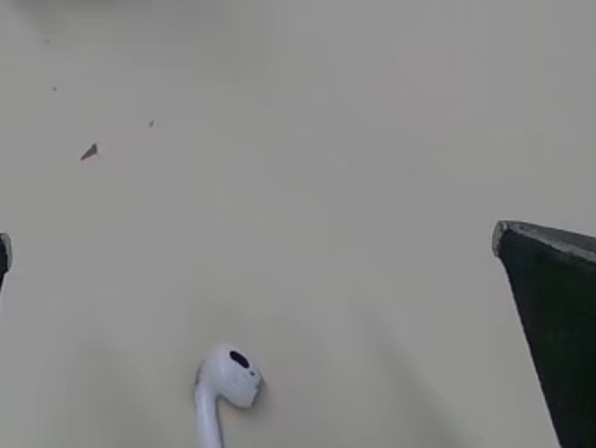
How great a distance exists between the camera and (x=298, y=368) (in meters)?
0.20

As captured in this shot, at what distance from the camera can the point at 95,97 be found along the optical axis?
22.8cm

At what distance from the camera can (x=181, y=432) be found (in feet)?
0.61

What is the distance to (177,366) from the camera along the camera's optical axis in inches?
7.65

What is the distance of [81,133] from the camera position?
221mm

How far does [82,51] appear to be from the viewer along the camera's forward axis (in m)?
0.23

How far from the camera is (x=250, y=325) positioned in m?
0.21

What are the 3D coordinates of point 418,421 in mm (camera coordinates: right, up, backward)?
(33, -55, -205)

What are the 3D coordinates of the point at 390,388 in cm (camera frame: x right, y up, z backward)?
(2.6, -4.6, -20.7)

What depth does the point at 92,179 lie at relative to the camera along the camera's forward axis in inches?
8.42

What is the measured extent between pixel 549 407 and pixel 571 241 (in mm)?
22

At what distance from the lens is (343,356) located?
20.8 centimetres

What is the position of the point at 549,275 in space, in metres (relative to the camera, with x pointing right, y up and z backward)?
(0.032, -0.006, -0.096)
